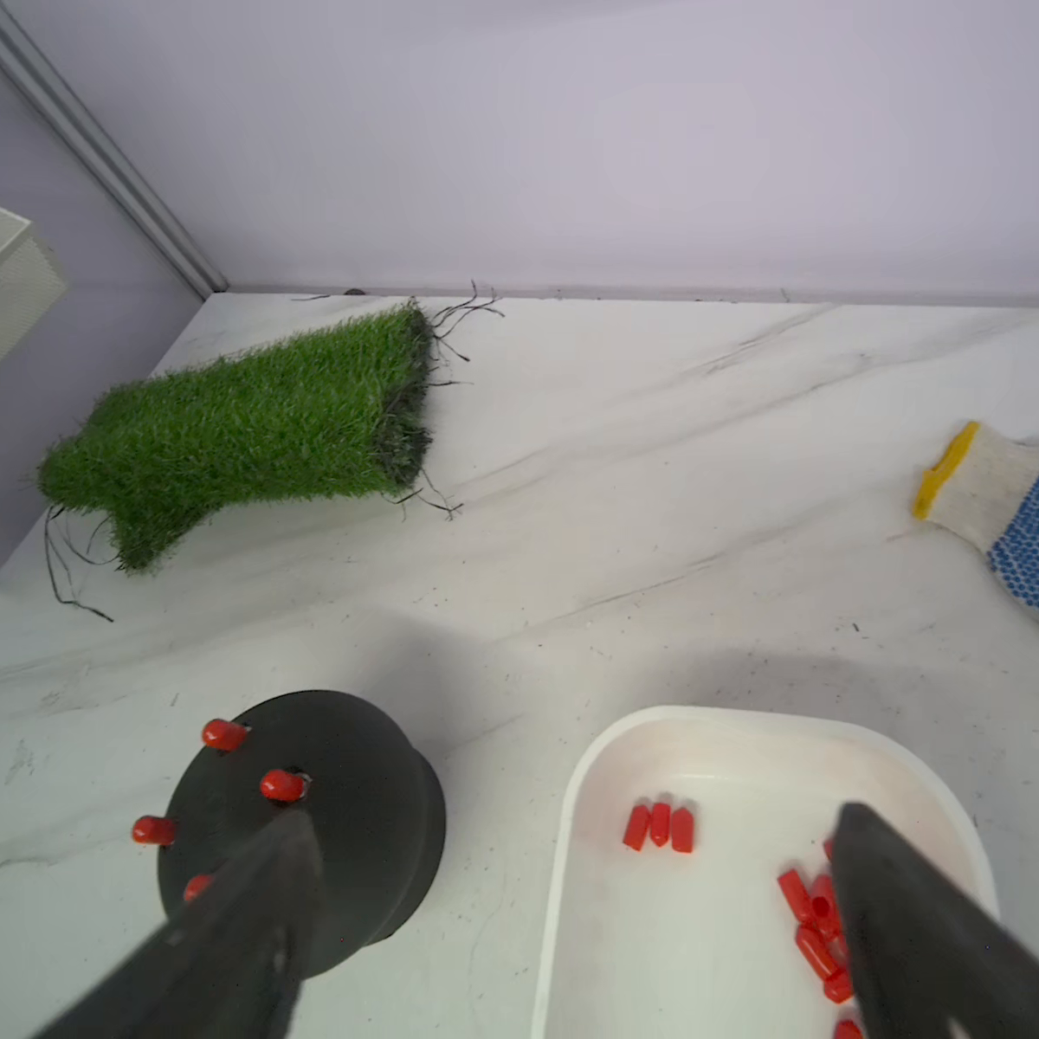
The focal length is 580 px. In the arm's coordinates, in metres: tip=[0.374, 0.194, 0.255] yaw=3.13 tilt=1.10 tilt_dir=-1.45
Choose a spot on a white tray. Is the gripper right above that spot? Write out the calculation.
White tray: pixel (671, 954)
Where the gripper would land: (687, 914)
Offset right in the image ≈ -0.009 m
Offset up in the image ≈ -0.015 m
Image right, in the arm's axes = (cos(yaw), sin(yaw)) = (cos(3.13), sin(3.13)) = (-1.000, 0.012)
Image up, in the arm's axes = (-sin(yaw), cos(yaw)) = (-0.012, -1.000)
Move = offset right * image right + offset up * image up = -0.009 * (-1.000, 0.012) + (-0.015) * (-0.012, -1.000) = (0.009, 0.015) m
New position = tip + move = (0.374, 0.194) + (0.009, 0.015) = (0.383, 0.209) m
Length of the move = sqrt(0.009^2 + 0.015^2) = 0.017 m
Lined up (within 0.02 m)? 0.017 < 0.02, so yes
